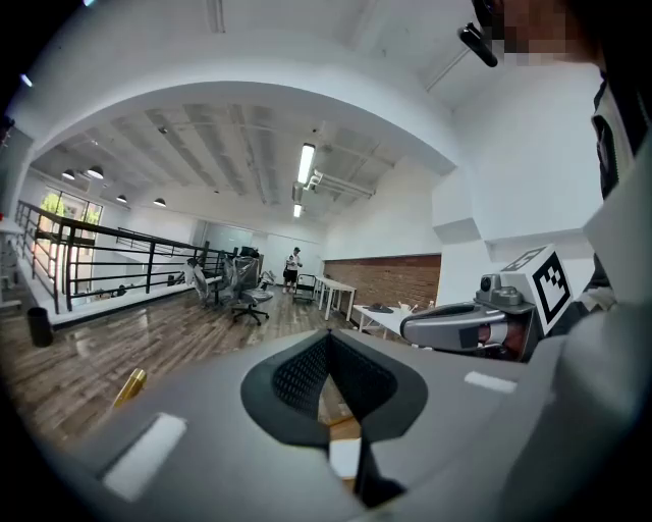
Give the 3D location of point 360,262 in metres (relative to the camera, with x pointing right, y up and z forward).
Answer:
(0.717, -0.155, 3.400)

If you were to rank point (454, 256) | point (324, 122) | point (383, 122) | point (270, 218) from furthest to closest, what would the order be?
point (270, 218) > point (324, 122) > point (454, 256) > point (383, 122)

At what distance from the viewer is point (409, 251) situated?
72.31 inches

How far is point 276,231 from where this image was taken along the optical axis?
18.331 feet

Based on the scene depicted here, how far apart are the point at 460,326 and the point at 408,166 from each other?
8.788 ft

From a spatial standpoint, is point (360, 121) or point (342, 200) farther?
point (342, 200)

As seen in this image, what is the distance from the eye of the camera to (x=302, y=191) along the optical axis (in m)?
3.547

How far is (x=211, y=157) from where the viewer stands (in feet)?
10.760

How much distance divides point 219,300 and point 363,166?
3.654m

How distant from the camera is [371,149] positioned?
230.2 cm

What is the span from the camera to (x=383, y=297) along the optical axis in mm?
2359

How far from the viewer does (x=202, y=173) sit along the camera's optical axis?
3967 mm

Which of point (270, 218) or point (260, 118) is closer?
point (260, 118)

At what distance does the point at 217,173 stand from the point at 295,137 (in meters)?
3.533

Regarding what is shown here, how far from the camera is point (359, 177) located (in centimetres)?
314.6

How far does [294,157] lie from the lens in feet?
10.275

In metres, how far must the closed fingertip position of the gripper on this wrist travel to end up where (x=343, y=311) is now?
3.906

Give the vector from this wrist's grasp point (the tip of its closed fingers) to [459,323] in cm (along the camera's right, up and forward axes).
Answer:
(11.5, -1.0, 0.0)

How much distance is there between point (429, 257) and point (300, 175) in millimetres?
2754

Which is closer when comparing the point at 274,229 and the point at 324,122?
the point at 324,122

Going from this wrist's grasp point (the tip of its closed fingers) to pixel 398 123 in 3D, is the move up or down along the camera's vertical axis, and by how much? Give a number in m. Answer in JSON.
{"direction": "up", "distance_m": 1.013}

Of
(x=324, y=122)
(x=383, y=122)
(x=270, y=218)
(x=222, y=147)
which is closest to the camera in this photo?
(x=383, y=122)

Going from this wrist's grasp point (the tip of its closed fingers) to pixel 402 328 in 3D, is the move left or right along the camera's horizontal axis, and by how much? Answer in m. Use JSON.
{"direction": "right", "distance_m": 0.074}

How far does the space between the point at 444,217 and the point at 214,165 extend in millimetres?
5739

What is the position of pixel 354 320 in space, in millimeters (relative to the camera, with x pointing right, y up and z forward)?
(558, -1409, 3153)

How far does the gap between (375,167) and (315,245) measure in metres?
3.673

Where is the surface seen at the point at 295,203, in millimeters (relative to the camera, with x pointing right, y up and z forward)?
(-977, 1587, 4477)
